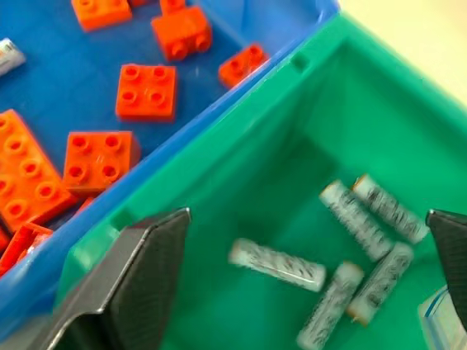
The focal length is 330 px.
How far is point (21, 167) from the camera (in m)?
0.166
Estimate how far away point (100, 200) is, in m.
0.110
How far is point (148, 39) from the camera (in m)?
0.213
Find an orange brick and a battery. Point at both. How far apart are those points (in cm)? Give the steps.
Orange brick: pixel (147, 87), depth ≈ 19.3 cm
Battery: pixel (298, 271), depth ≈ 17.8 cm
Offset in the image plane ≈ 13.8 cm
Depth offset = 19.3 - 17.8 = 1.5 cm
Straight-line distance = sqrt(offset in the image plane^2 + depth offset^2) = sqrt(13.8^2 + 1.5^2) = 13.9 cm
